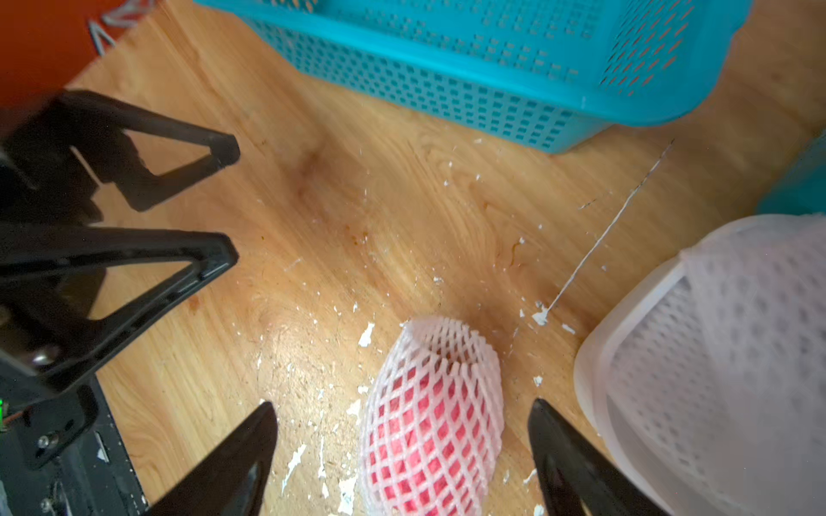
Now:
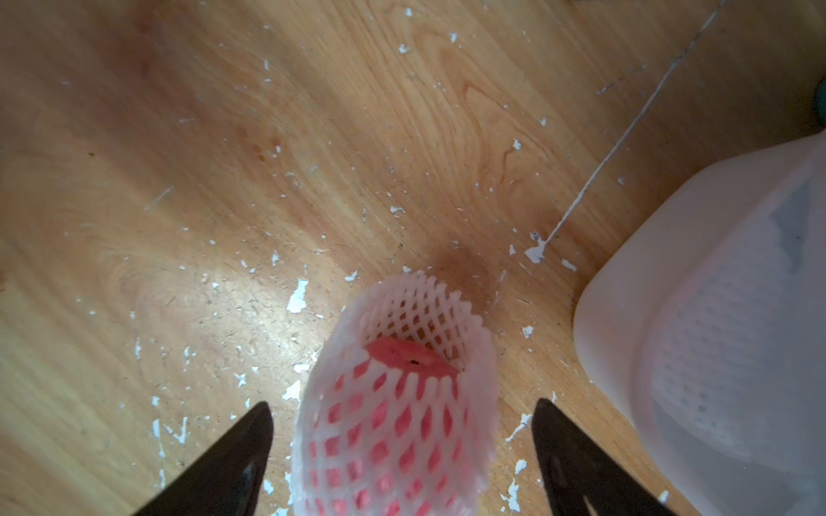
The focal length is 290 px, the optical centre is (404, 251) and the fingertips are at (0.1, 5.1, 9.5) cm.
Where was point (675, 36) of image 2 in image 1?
[632, 174]
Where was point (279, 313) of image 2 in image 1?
[353, 346]
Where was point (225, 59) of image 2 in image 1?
[343, 189]
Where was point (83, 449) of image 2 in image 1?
[208, 433]
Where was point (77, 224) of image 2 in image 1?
[245, 277]
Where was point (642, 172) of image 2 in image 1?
[620, 262]
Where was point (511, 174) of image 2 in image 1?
[518, 260]
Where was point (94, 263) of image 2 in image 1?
[248, 301]
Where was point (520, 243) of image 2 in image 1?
[528, 308]
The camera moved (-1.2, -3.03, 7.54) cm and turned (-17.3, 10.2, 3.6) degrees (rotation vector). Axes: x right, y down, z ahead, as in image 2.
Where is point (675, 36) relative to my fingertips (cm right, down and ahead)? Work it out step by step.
In image 1: (632, 174)
Lens distortion: small
Without the rotation = (632, 174) rotated by (17.3, -10.2, -3.6) degrees = (574, 71)
Shift in x = 574 - 675 = -101 px
Pixels from centre = 574 - 404 = 170 px
Depth = (focal length * move right - pixels from centre * move ahead) / shift = (290 * (-1.2) - 170 * 7.54) / (-101) = (-348 - 1281.8) / (-101) = -1629.8 / (-101) = 16.1 cm
Right of the camera: about 15.2 cm
Down from the camera: about -11.2 cm
From the fingertips = (right, down, depth) - fingertips = (15.2, -11.2, 16.1) - (0.1, 5.1, 9.5) = (15.1, -16.3, 6.6) cm
Between the fingers? no
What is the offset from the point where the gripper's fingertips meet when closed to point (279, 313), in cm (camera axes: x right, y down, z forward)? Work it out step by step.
In image 1: (353, 346)
Lens distortion: small, but non-square pixels can throw off triangulation
Depth: about 17.0 cm
Right of the camera: about -7.3 cm
Down from the camera: about 3.4 cm
From the fingertips = (right, down, depth) - fingertips = (-7.3, 3.4, 17.0) - (0.1, 5.1, 9.5) = (-7.4, -1.7, 7.5) cm
Between the fingers? no
